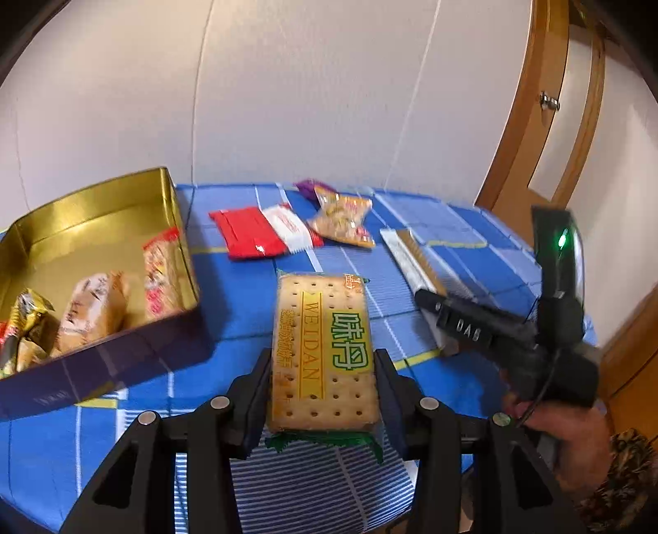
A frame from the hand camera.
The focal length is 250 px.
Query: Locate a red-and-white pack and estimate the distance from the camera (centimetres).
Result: 263,232, 25.6 cm
